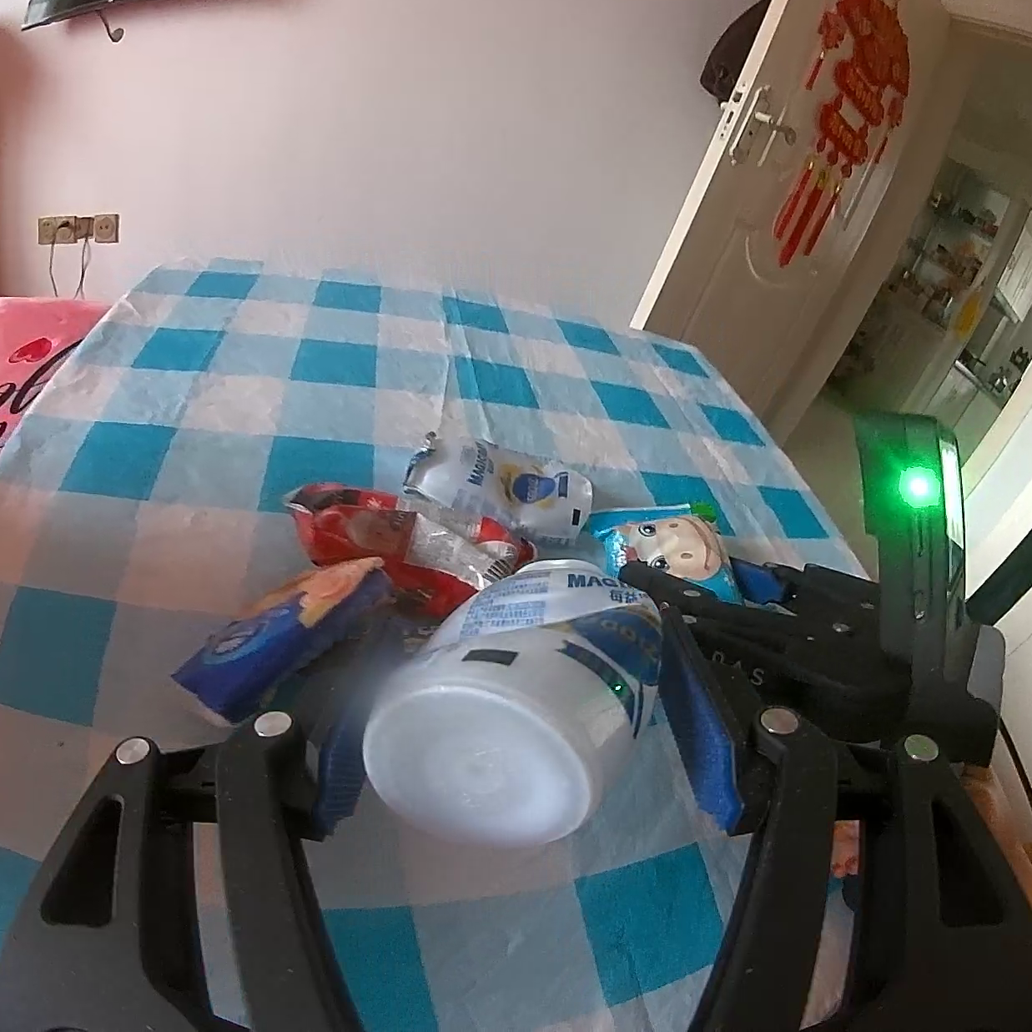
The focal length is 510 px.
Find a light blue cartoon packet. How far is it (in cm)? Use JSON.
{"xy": [675, 540], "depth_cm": 24.1}
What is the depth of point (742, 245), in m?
1.081
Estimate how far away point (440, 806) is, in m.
0.085
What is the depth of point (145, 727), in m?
0.127
